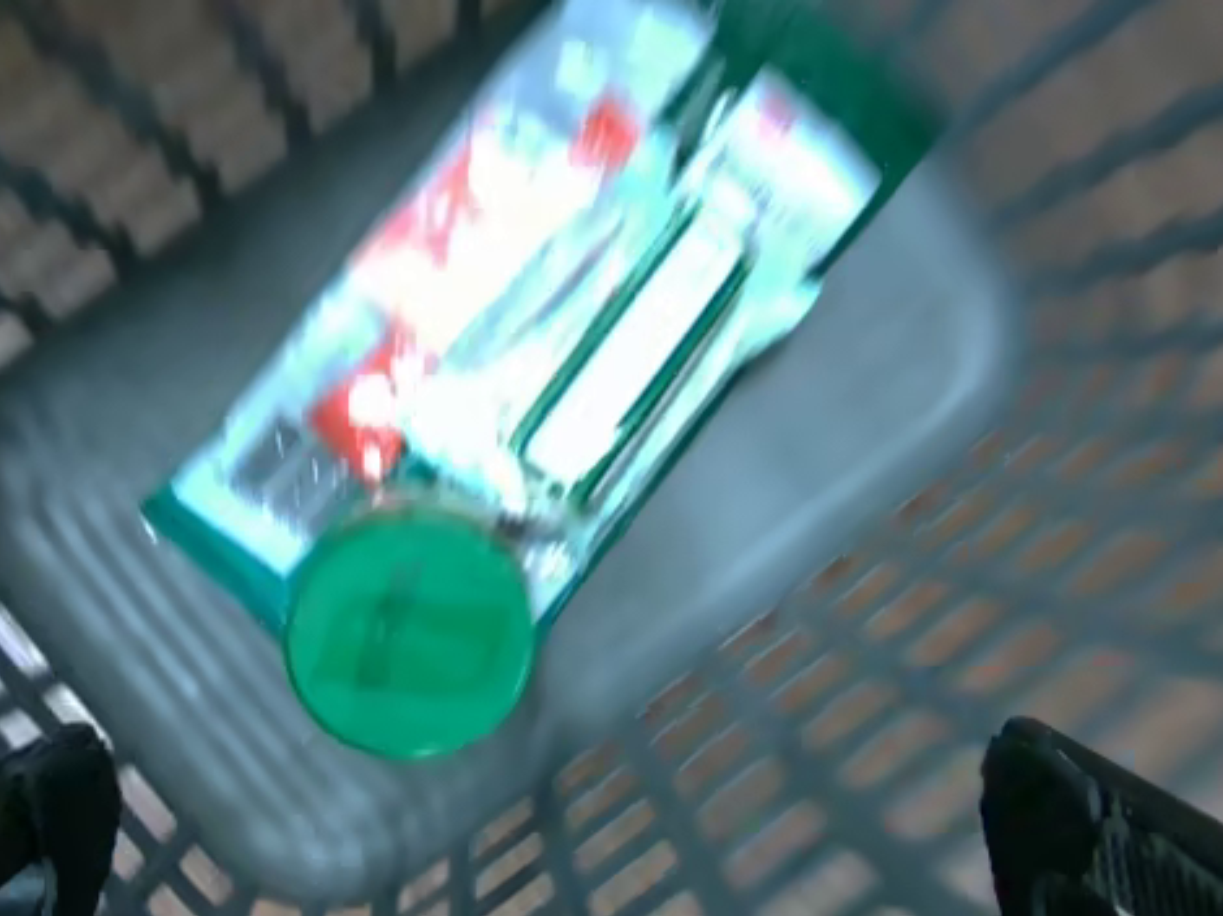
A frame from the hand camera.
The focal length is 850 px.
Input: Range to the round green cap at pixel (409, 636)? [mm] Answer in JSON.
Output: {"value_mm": 217}
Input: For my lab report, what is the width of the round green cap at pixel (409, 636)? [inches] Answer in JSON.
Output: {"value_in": 2.6}
